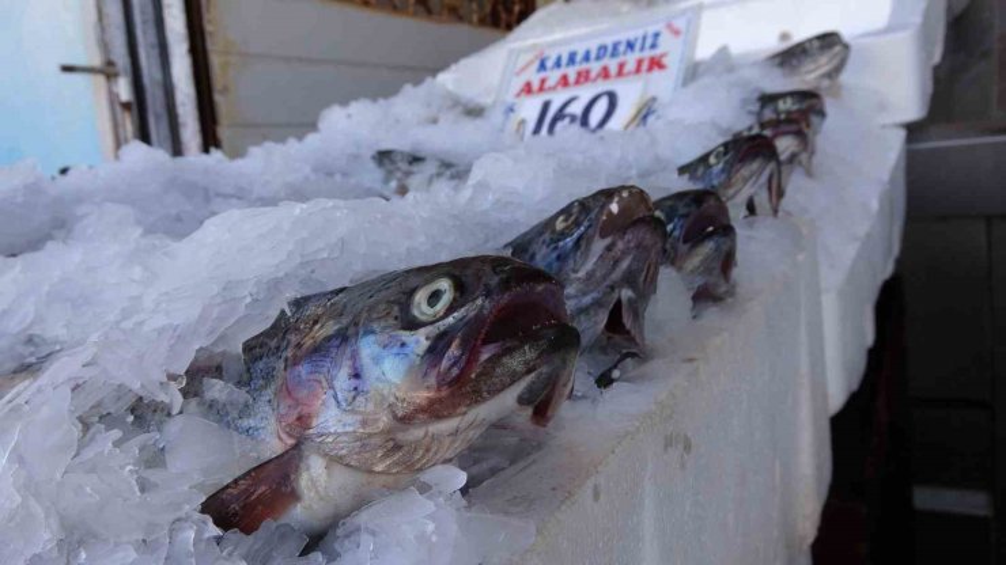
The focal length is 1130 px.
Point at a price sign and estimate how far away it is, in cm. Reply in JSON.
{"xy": [598, 75], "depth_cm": 120.9}
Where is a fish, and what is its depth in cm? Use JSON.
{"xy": [392, 383], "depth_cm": 43.9}
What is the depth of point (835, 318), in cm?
93.1
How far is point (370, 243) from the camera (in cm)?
56.2
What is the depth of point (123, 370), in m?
0.464
